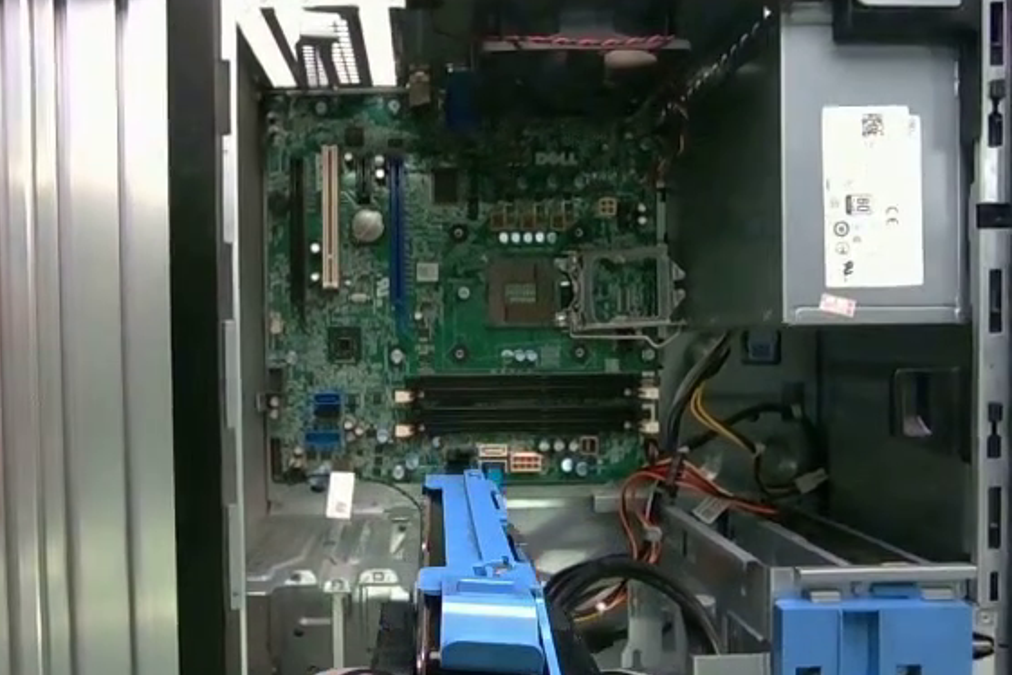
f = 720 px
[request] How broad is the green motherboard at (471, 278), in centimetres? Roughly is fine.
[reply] approx. 24 cm
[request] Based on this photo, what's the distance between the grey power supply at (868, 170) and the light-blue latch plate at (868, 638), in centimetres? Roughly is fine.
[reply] approx. 20 cm
